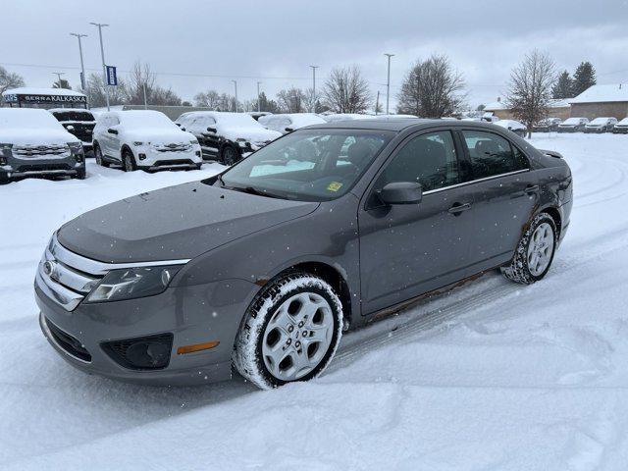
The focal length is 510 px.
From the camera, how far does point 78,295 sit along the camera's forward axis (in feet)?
8.40

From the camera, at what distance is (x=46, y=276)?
9.42 feet

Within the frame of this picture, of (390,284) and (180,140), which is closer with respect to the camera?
(390,284)

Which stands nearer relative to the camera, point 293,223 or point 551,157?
point 293,223

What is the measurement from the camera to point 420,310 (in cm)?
405

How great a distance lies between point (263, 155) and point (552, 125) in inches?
2611

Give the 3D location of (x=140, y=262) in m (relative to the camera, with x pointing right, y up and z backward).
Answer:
(-0.85, -0.13, -2.52)

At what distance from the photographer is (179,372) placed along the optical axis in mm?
2574

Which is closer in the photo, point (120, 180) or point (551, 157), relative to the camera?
point (551, 157)

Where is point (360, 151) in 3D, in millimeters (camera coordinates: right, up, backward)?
(324, 584, -3549)

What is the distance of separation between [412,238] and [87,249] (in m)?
1.98

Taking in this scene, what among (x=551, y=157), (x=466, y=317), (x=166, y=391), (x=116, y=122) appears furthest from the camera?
(x=116, y=122)

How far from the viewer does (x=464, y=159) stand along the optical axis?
12.8 feet

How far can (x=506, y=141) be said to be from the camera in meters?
4.43

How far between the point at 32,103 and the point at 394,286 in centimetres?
2134

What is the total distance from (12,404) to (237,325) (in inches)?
53.0

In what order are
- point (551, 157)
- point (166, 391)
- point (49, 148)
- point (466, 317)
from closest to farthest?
point (166, 391) < point (466, 317) < point (551, 157) < point (49, 148)

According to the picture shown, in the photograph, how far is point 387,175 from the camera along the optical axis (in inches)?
132

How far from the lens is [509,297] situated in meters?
4.33

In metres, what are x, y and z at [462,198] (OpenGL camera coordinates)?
(1.10, 0.27, -3.76)

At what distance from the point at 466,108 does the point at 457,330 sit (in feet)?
150

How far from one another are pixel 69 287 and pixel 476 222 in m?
2.83

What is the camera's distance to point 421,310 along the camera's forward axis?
4.05 meters
